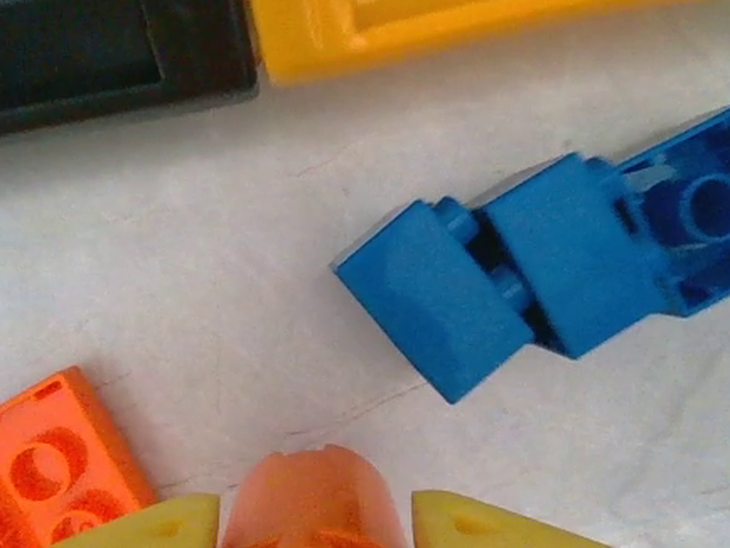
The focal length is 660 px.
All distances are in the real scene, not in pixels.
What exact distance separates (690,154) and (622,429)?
6.1 cm

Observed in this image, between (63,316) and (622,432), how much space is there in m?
0.126

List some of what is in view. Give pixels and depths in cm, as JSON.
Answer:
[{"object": "orange lego", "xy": [316, 520], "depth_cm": 9.0}, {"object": "black bin", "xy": [0, 81], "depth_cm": 10.3}]

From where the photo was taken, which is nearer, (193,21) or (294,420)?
(193,21)

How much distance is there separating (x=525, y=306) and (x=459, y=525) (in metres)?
0.049

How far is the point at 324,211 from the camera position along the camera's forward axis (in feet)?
0.472

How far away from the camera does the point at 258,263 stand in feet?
0.468

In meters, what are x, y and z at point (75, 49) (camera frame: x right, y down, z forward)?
(-0.046, -0.036, 0.101)

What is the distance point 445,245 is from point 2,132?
78mm

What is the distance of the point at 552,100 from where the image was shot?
0.148 m

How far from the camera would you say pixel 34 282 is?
138mm

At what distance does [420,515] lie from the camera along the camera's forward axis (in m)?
0.082

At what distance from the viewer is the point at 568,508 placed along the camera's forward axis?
0.496 ft

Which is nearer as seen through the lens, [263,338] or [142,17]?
[142,17]

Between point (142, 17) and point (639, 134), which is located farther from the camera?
point (639, 134)

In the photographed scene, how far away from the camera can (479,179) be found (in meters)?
0.147

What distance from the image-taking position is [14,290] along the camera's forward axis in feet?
0.451

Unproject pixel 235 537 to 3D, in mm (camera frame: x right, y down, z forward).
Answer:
(-19, 38, 94)
